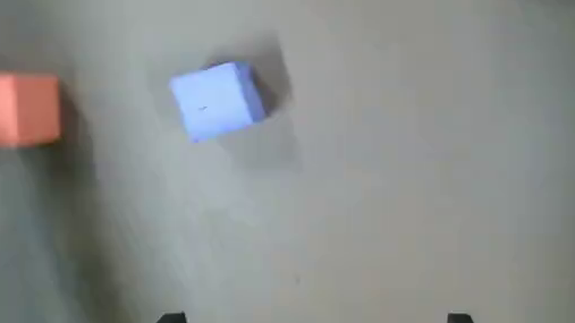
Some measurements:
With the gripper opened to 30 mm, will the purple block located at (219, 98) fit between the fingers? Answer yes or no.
no
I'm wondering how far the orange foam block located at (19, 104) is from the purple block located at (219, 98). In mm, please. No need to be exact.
192 mm
